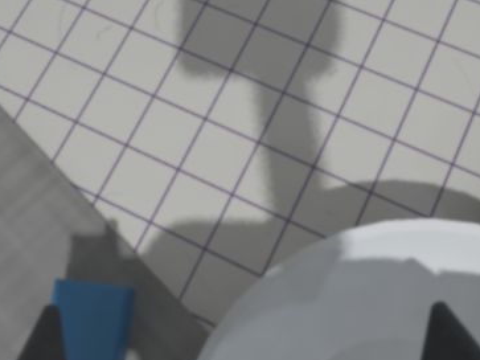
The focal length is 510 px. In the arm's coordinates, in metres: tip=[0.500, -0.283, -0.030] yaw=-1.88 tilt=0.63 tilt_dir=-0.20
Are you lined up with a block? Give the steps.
Block: at (94, 328)
Going straight down, the gripper lands at: (245, 338)
Offset right in the image ≈ -0.045 m
Offset up in the image ≈ 0.002 m
Image right, in the arm's axes = (cos(yaw), sin(yaw)) = (cos(-1.88), sin(-1.88)) = (-0.304, -0.953)
Image up, in the arm's axes = (-sin(yaw), cos(yaw)) = (0.953, -0.304)
Move = offset right * image right + offset up * image up = -0.045 * (-0.304, -0.953) + 0.002 * (0.953, -0.304) = (0.016, 0.042) m
Goal = tip + move = (0.500, -0.283) + (0.016, 0.042) = (0.516, -0.241) m
Length of the move = sqrt(0.016^2 + 0.042^2) = 0.045 m
Lined up (within 0.02 m)? 0.045 >= 0.02, so no
